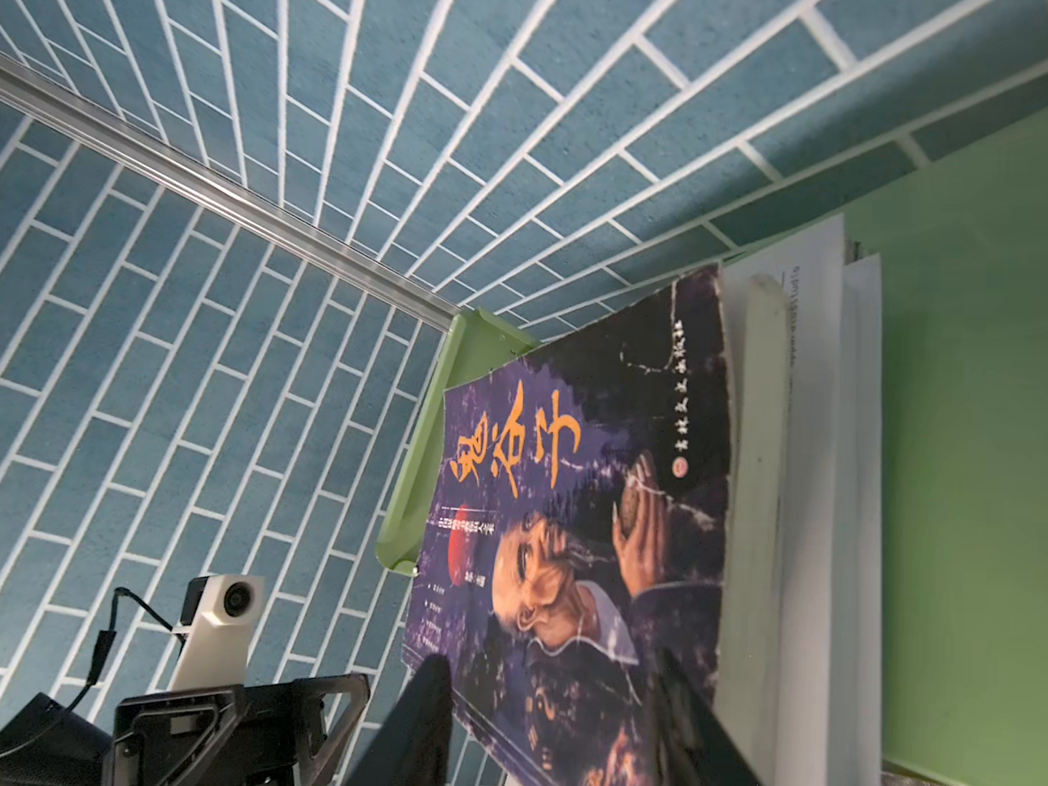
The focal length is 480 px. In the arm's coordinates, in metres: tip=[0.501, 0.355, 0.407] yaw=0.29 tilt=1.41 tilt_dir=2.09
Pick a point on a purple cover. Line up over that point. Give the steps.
Purple cover: at (573, 541)
Going straight down, the gripper lands at: (749, 736)
Gap right in the picture: about -0.030 m
Gap up in the picture: about 0.057 m
Picture right, in the arm's axes = (cos(yaw), sin(yaw)) = (cos(0.29), sin(0.29)) = (0.958, 0.286)
Picture up, in the arm's axes = (-sin(yaw), cos(yaw)) = (-0.286, 0.958)
Move = gap right * picture right + gap up * picture up = -0.030 * (0.958, 0.286) + 0.057 * (-0.286, 0.958) = (-0.045, 0.046) m
Goal = tip + move = (0.501, 0.355) + (-0.045, 0.046) = (0.456, 0.401) m
Distance to move = sqrt((-0.045)^2 + 0.046^2) = 0.064 m
Already lined up (within 0.02 m)? 0.064 >= 0.02, so no
